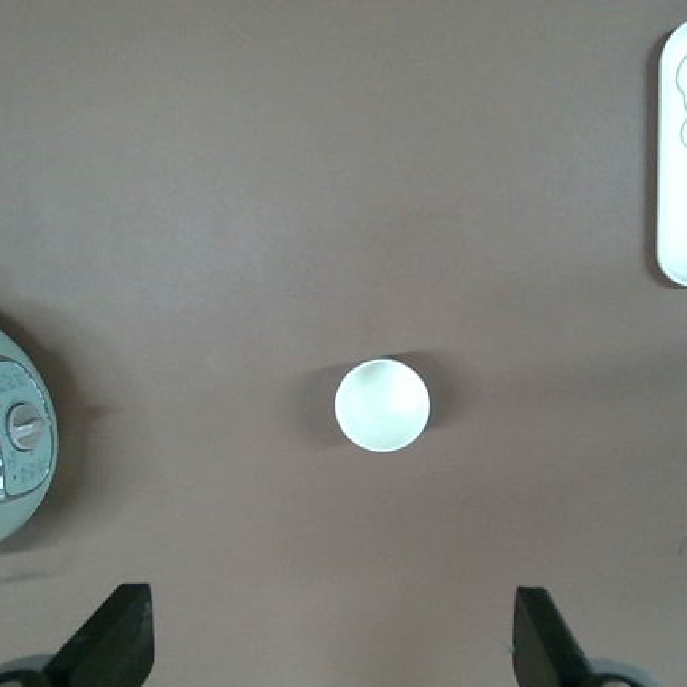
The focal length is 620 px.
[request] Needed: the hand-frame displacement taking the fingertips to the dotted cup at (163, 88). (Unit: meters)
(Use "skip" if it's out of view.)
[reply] skip
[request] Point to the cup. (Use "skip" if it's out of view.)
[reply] (383, 405)
